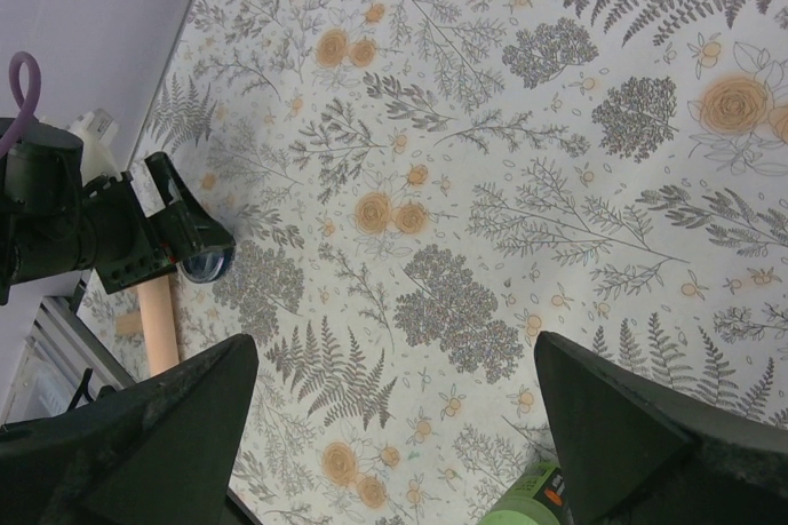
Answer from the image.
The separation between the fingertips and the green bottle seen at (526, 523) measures 18.8 cm.
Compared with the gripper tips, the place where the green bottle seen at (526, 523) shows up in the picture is lower.
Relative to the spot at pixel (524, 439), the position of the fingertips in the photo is higher.
